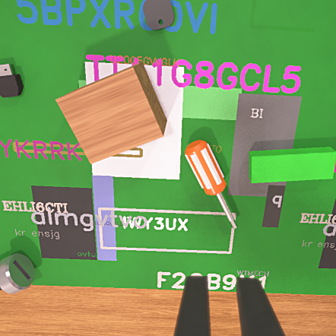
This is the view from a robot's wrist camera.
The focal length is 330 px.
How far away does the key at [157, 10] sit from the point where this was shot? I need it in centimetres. 26 cm
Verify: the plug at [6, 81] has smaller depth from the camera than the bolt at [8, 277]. yes
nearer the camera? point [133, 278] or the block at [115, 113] the block at [115, 113]
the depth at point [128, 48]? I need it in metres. 0.27 m
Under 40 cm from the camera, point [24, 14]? yes
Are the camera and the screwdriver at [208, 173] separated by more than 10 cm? yes
